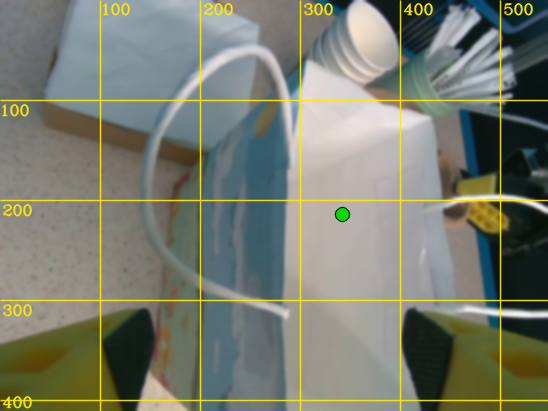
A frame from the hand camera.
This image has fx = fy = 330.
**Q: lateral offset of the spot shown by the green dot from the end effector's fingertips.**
From here, 5.7 centimeters to the right.

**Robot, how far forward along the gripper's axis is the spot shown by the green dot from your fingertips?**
19.5 centimeters ahead.

